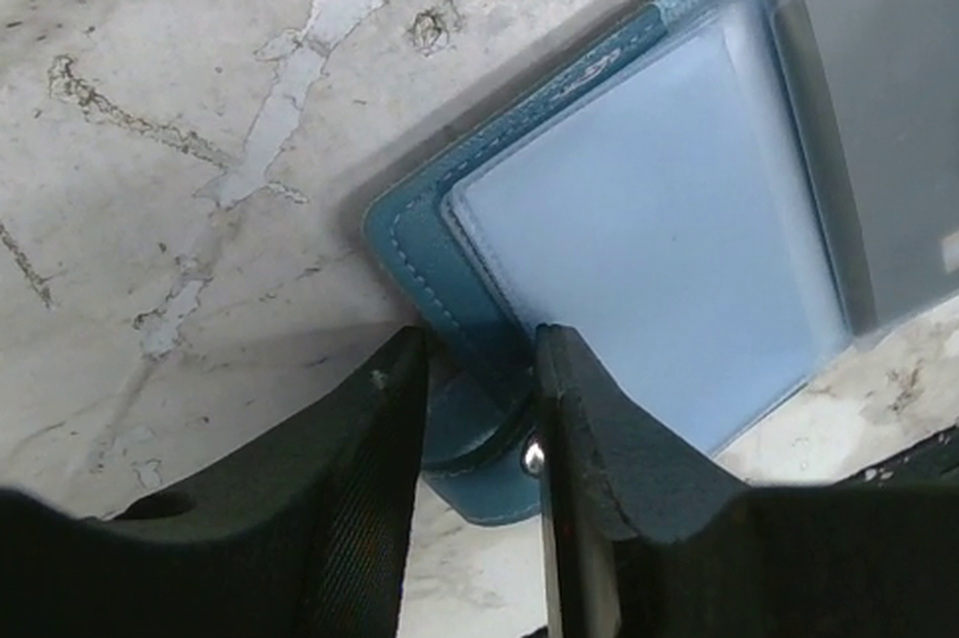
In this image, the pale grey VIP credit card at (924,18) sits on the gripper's right.
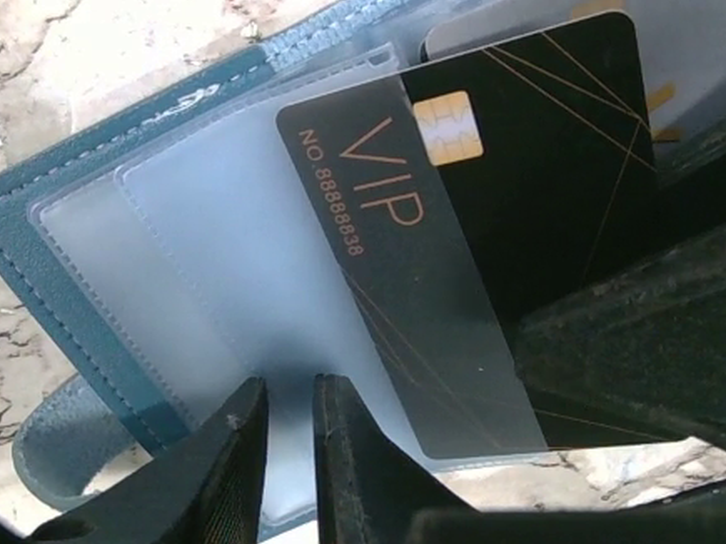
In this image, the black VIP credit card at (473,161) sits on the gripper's right.
